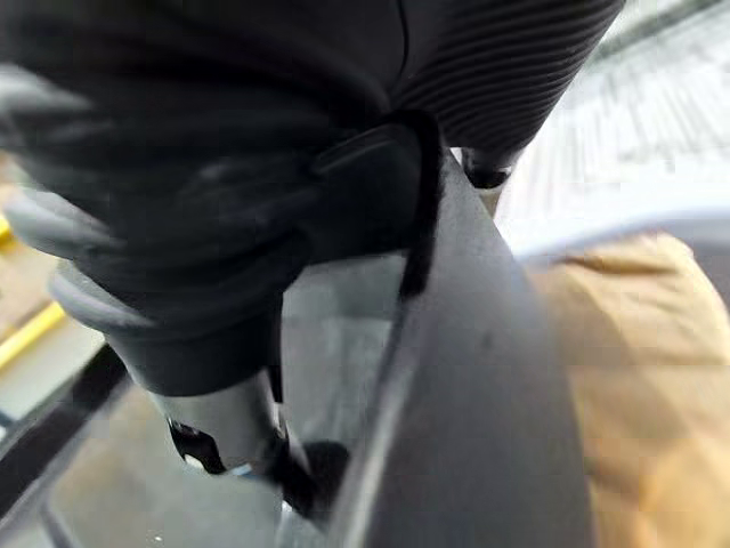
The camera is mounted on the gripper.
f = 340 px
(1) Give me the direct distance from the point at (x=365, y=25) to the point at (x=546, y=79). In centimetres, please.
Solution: 9.2 centimetres
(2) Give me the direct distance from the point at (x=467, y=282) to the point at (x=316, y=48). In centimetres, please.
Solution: 5.4 centimetres
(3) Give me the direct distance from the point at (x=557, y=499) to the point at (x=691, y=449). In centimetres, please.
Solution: 7.6 centimetres
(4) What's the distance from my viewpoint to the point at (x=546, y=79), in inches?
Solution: 4.4 inches
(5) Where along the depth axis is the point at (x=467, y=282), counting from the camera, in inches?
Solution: 3.1 inches
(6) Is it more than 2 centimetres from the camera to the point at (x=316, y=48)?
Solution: yes
